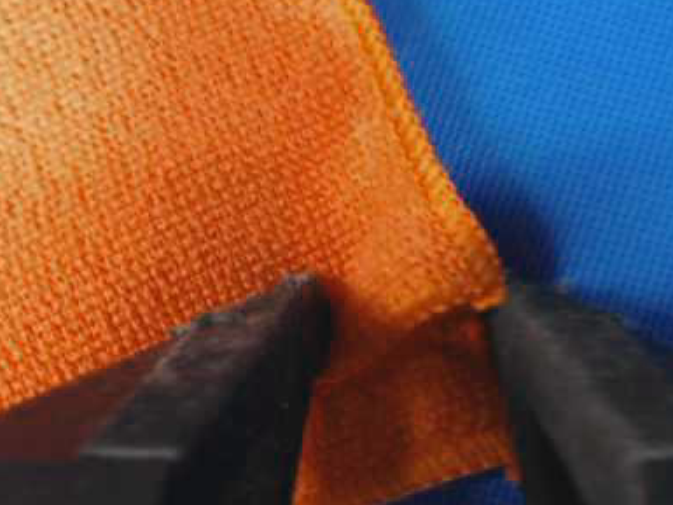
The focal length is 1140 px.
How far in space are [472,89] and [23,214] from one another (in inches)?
2.80

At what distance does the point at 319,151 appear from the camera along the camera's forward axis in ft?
0.575

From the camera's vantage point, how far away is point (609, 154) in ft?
0.544

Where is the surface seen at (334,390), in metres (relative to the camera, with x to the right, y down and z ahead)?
(0.000, 0.021, 0.171)

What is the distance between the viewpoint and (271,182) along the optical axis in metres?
0.175

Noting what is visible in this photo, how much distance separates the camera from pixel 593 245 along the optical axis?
0.163 m

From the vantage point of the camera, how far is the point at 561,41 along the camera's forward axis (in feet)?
0.555

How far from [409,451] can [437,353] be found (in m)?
0.015

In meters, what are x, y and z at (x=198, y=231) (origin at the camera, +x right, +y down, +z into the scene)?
(-0.021, -0.003, 0.175)

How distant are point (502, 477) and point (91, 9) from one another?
0.096 m

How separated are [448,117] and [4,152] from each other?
0.226 feet

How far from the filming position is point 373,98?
0.572ft

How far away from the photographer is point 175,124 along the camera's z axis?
17.7cm

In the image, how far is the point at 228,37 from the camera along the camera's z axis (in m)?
0.179

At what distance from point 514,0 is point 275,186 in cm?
4.6

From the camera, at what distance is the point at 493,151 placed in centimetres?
16.8

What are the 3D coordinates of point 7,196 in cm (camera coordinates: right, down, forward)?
(-5.0, -0.9, 17.8)
